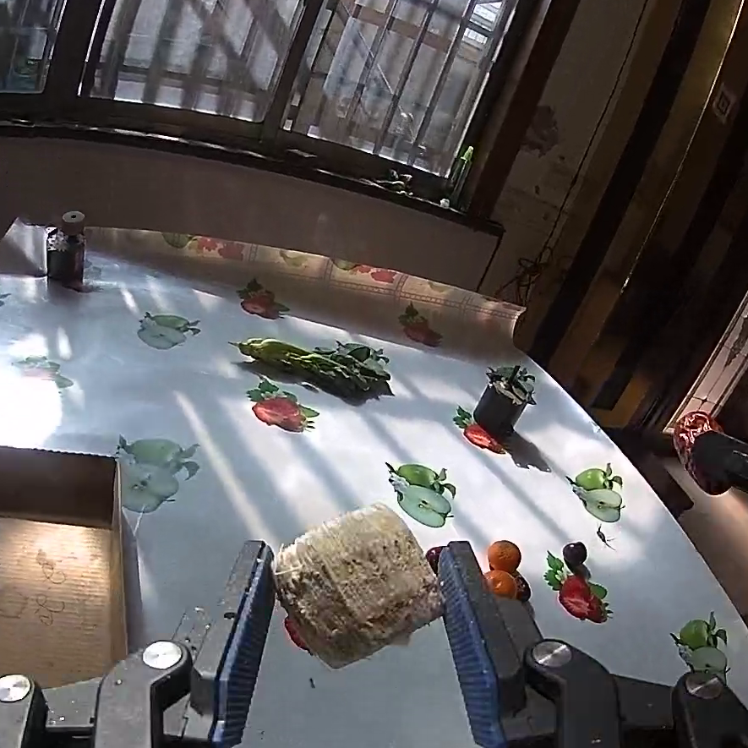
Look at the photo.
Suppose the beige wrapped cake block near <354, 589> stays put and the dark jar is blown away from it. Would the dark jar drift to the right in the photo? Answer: no
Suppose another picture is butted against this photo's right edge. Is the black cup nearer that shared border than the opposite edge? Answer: yes
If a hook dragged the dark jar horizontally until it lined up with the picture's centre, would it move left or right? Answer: right
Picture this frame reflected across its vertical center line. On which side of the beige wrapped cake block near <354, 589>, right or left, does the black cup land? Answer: left
